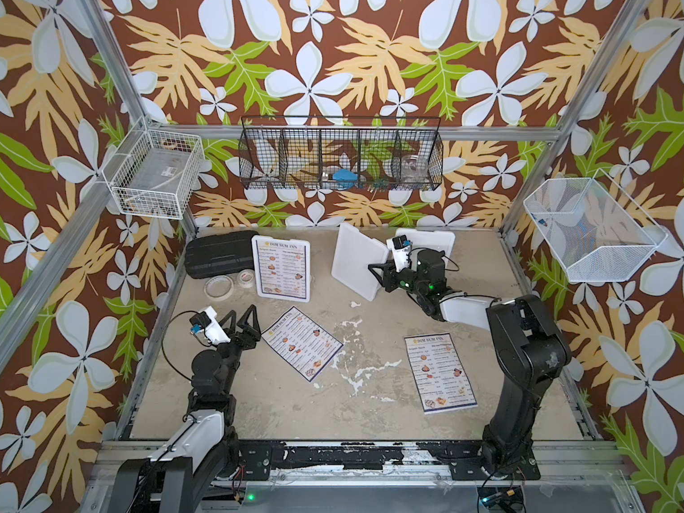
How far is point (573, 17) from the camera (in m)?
0.753
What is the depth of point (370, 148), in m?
0.974
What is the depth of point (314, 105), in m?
0.905
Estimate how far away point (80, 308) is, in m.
0.720
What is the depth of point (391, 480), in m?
0.747
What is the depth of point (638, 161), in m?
0.721
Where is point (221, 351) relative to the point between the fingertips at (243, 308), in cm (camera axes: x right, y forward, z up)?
-2.2, -9.6, -8.2
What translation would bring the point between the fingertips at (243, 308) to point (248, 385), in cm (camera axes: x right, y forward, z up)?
-0.2, 6.5, -21.7
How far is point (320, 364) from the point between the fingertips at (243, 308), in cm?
26.8
